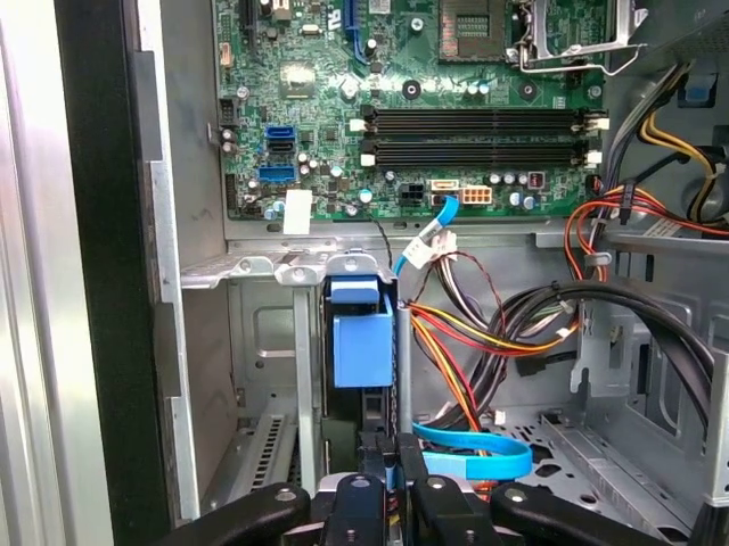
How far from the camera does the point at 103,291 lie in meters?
0.137

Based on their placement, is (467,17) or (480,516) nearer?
(480,516)

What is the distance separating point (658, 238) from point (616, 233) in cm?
4.1

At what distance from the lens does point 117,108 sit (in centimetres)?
12.9

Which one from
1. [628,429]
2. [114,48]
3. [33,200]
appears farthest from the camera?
[33,200]

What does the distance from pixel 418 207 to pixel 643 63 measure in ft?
0.533

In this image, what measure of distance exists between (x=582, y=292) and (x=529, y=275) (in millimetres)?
59

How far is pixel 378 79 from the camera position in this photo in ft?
0.923

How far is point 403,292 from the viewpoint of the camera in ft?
1.015

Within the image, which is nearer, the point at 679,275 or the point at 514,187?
the point at 679,275

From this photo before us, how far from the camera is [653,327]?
0.757 feet

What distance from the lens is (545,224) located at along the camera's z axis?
1.010ft

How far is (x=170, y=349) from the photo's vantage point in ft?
0.479

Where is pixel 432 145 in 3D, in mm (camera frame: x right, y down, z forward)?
(43, -84, 283)

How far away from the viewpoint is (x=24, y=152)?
296 mm

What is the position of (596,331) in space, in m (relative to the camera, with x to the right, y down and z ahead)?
(0.138, 0.031, 0.267)

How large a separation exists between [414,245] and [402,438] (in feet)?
0.398

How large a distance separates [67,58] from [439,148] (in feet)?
0.677

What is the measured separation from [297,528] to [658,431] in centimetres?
23.2

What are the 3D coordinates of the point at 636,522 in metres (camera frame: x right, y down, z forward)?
(0.132, 0.118, 0.216)

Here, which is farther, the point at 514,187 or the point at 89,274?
the point at 514,187

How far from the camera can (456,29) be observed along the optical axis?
27.8 centimetres

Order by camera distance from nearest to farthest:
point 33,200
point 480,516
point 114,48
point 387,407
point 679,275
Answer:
point 480,516 < point 114,48 < point 387,407 < point 679,275 < point 33,200
